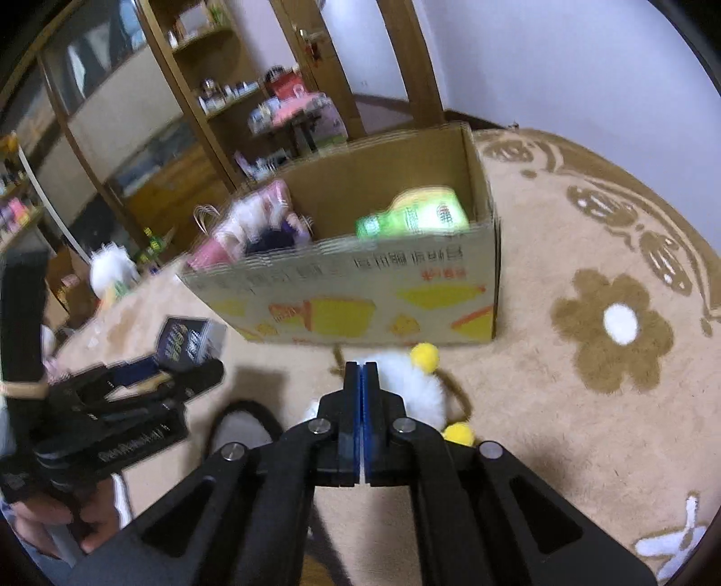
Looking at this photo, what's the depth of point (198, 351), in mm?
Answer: 157
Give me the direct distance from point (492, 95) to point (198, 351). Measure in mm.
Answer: 1886
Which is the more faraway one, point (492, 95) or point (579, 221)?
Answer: point (492, 95)
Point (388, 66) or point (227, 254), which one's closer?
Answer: point (227, 254)
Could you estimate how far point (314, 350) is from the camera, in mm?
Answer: 243
